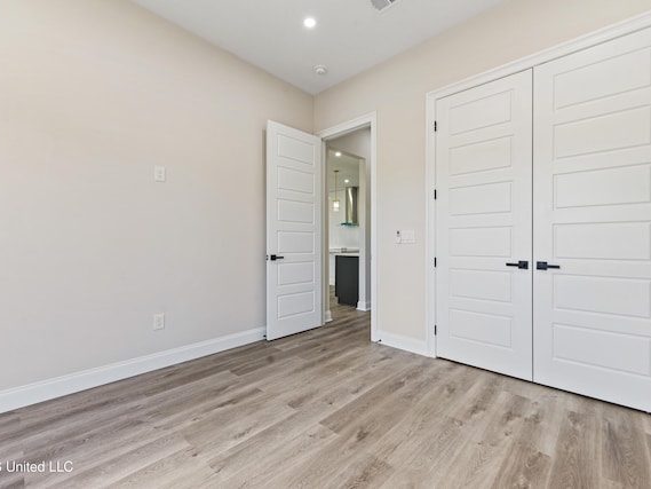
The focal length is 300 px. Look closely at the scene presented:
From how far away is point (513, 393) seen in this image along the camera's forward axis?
2147mm

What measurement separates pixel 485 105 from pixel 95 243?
3316mm

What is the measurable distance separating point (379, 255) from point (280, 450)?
2107mm

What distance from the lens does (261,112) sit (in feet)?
11.5

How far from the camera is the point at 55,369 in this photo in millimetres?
2237

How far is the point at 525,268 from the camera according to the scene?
232 cm

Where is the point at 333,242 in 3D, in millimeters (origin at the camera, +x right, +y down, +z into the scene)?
(258, -65, 9005)

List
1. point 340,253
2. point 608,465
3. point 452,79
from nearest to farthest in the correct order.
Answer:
1. point 608,465
2. point 452,79
3. point 340,253

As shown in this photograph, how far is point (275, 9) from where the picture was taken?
2587mm

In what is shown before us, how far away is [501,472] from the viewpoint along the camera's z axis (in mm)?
1410

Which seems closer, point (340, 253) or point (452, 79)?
point (452, 79)

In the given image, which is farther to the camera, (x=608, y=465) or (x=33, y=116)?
(x=33, y=116)

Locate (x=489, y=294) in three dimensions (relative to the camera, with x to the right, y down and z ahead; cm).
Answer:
(139, 43, 252)

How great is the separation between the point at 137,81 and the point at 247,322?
243cm

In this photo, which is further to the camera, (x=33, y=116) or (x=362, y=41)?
(x=362, y=41)

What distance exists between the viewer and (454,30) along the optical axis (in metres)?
2.71

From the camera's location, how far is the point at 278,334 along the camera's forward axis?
3466mm

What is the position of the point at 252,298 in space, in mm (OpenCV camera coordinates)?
(-799, 595, 3405)

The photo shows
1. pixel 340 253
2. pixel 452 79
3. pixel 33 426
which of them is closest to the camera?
pixel 33 426

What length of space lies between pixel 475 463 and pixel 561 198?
6.06 ft

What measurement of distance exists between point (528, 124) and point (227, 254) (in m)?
2.93

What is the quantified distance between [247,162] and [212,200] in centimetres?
61

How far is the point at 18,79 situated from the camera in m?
2.12
